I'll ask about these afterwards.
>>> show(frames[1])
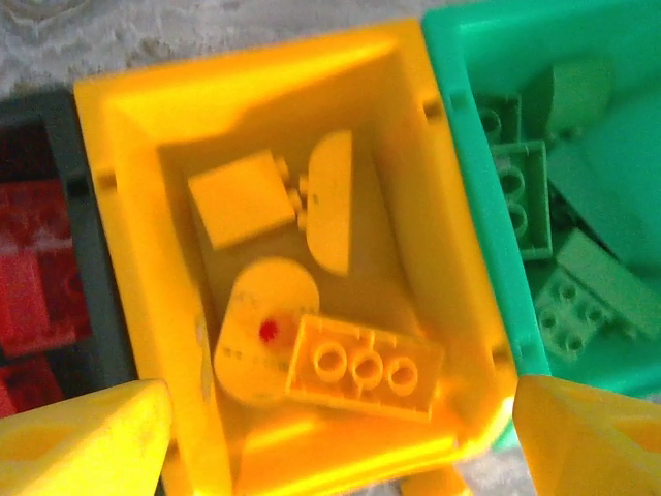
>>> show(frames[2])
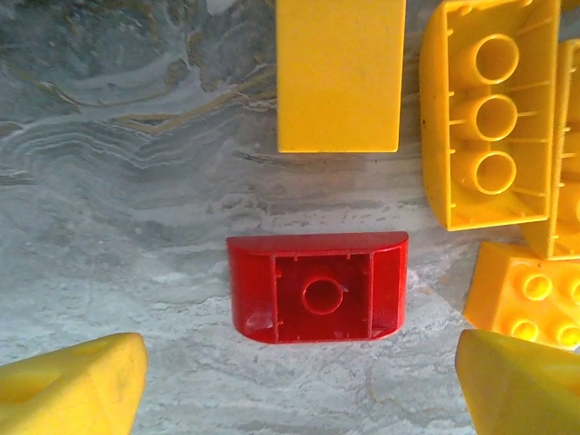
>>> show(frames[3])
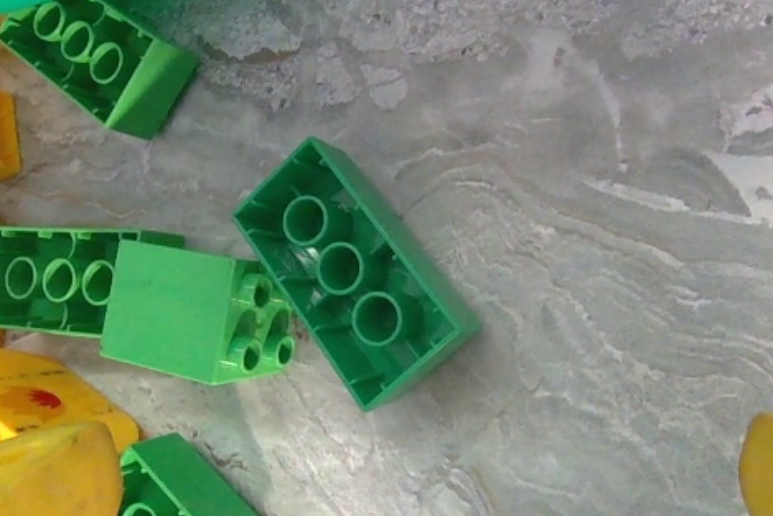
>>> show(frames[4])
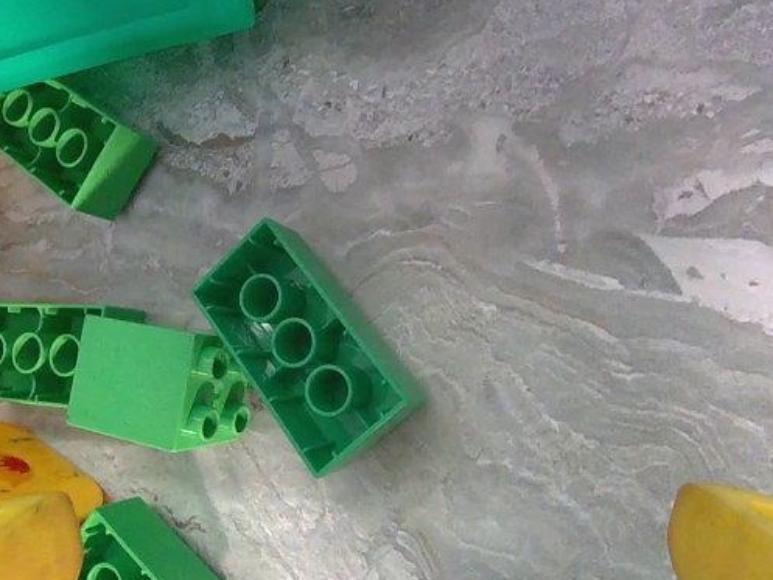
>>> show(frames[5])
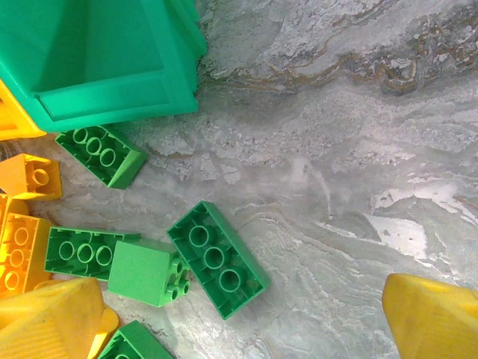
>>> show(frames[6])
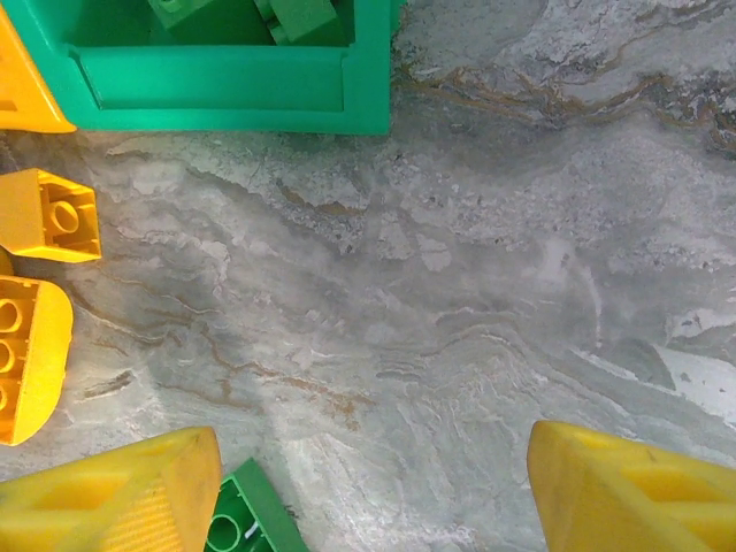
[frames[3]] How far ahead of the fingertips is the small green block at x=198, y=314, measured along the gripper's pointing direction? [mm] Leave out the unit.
66

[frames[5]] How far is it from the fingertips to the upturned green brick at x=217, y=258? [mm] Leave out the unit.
91

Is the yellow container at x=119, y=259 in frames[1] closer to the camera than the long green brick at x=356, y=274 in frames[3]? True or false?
true

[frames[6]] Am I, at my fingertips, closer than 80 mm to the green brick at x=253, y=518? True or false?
false

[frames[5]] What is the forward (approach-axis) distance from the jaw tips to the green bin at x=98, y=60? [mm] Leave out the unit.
194

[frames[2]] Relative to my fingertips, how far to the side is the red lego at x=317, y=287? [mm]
6 right

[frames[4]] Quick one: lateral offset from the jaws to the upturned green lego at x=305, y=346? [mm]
18 left

